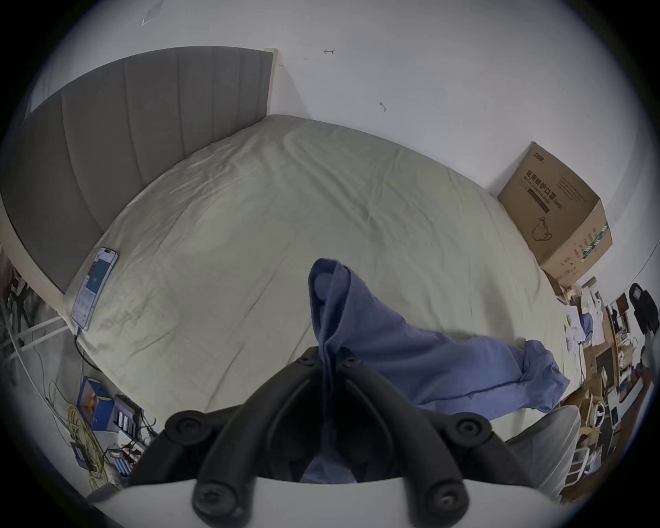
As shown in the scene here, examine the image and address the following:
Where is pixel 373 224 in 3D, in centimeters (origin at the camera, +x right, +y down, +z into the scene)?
(8.5, -8.0, 38.0)

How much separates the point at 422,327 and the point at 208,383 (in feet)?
0.967

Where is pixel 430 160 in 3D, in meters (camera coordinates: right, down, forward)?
(0.520, -0.544, 0.842)

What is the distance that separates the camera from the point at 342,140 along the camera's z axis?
67.8 centimetres

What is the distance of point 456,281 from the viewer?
343 mm

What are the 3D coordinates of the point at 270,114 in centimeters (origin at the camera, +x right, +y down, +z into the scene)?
(-32.2, -80.4, 81.5)

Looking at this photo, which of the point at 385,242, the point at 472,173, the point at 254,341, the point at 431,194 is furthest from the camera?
the point at 472,173

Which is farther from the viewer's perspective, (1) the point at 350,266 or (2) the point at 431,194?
(2) the point at 431,194

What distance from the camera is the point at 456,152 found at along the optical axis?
841 mm

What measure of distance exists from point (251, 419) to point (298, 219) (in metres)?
0.327

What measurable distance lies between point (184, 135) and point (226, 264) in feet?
1.545

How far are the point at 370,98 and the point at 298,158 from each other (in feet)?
2.158

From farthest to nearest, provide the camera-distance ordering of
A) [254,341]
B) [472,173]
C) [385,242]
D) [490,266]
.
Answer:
[472,173] > [490,266] > [385,242] > [254,341]

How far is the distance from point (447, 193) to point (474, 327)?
1.751 feet

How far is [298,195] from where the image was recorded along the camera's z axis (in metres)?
0.386

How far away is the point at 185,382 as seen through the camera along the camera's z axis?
15.4 cm

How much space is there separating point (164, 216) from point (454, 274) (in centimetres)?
59.2

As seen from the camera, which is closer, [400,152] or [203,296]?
[203,296]

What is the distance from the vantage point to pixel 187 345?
180 millimetres

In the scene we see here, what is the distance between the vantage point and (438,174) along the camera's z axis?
72.9 cm

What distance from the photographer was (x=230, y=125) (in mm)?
564

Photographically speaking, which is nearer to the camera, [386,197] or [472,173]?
[386,197]

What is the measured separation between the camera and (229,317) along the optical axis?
0.216 meters
